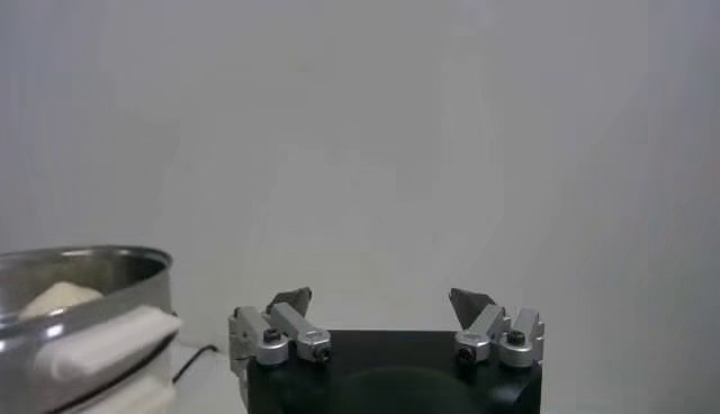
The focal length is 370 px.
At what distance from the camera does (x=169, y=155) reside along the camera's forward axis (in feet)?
2.073

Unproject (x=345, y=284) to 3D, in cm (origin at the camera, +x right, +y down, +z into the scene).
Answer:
(-2.7, 11.3, 55.2)

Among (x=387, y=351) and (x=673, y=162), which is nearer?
(x=387, y=351)

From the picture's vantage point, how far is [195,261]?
0.636 m

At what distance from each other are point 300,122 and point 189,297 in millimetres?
371

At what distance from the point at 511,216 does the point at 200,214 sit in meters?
0.490

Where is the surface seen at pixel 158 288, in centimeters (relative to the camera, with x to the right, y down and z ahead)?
(-18.8, 7.3, 33.4)

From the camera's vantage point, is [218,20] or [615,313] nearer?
[615,313]

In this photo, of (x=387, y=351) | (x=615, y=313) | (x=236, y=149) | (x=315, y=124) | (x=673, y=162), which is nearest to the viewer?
(x=387, y=351)

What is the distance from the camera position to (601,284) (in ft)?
1.473

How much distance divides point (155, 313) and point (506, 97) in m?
0.445

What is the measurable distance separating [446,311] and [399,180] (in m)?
0.192

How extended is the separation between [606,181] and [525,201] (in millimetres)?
92

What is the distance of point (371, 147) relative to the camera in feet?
1.699

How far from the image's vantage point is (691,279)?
16.57 inches

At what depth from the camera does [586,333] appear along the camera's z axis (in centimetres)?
46.1

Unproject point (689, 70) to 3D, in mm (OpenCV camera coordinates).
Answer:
(355, -151, 399)

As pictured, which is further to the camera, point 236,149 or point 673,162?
point 236,149

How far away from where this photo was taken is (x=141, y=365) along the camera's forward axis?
0.313 meters

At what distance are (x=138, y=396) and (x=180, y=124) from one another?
45.7 centimetres

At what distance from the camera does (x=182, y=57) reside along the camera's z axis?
0.605 meters

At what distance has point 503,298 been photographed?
1.593 feet

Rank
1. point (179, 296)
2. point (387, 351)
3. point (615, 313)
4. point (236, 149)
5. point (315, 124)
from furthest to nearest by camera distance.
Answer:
point (179, 296) > point (236, 149) > point (315, 124) > point (615, 313) > point (387, 351)
